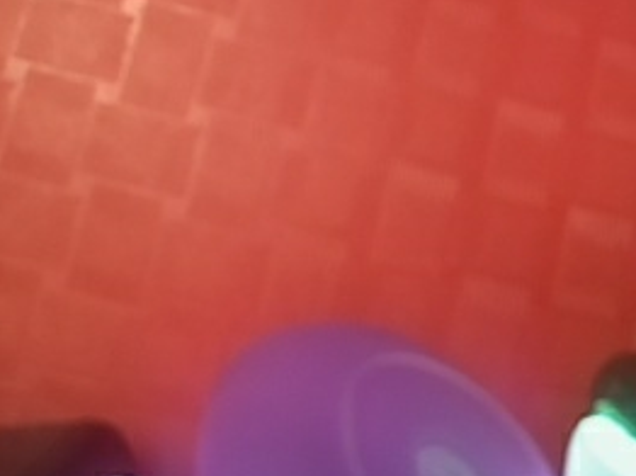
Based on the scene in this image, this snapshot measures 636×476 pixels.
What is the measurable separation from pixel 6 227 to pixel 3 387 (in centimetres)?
1.3

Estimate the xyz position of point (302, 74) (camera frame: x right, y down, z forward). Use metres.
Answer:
(-0.001, -0.015, 0.071)

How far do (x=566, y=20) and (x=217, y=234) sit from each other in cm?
3.8

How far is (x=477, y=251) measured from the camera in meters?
0.07

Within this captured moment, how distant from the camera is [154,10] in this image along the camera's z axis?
0.07 metres

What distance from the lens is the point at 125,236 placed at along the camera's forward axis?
0.07 metres

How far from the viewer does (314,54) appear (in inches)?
2.81

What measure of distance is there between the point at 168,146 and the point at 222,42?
1.0 centimetres

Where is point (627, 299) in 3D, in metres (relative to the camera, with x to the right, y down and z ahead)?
(0.028, 0.006, 0.071)

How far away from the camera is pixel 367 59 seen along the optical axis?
0.07 meters

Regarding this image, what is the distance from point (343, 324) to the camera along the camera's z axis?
0.227ft

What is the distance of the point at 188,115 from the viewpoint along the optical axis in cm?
7.0

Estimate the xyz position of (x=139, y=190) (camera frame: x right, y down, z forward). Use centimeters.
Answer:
(-1.5, -0.4, 6.9)

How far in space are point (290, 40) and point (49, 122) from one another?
0.072 ft

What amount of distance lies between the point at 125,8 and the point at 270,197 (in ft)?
0.07

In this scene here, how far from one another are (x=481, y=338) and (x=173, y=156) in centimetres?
3.1

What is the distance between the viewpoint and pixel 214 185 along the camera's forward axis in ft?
0.23

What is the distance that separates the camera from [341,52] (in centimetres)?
7.2
